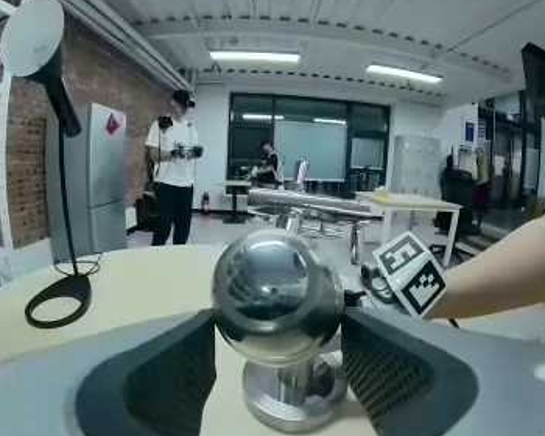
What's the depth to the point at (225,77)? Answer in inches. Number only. 151.7
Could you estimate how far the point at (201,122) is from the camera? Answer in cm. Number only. 402.6
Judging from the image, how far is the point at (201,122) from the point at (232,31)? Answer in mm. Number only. 2057
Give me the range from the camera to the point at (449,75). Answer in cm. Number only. 287.1
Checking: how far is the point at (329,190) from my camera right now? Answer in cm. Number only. 458.2
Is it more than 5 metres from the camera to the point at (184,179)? No
